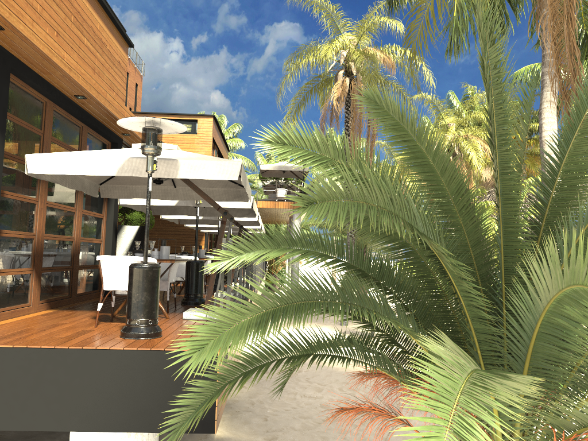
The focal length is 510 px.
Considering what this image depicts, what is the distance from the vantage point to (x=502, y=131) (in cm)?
332

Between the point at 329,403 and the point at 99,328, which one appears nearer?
the point at 99,328

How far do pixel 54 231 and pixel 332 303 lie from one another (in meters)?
5.23

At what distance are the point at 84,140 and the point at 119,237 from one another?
315 cm

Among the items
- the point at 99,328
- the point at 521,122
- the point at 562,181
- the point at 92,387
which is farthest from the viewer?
the point at 99,328

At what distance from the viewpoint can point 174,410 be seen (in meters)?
3.82

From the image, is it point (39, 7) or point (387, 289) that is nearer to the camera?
point (387, 289)

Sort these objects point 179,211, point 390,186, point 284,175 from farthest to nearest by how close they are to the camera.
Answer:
point 284,175, point 179,211, point 390,186

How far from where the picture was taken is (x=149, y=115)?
23.0 m

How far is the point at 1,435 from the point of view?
22.6 ft

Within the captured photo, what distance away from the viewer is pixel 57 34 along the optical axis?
22.1ft

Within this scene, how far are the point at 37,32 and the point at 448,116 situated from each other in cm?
1855

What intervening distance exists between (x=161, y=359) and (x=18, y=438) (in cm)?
397

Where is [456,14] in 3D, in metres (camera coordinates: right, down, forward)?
(3.61, -4.34, 11.27)

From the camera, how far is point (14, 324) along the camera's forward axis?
5.63 m

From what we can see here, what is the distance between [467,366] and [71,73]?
226 inches

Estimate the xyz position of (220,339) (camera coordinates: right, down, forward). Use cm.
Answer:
(-45, 78, 311)

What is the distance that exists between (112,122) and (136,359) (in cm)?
518

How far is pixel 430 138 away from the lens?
466cm

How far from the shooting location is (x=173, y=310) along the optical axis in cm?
742

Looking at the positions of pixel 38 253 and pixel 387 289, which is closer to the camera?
pixel 387 289

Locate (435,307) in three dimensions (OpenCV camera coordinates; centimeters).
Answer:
(127, 87, 456)

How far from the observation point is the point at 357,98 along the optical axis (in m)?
5.20
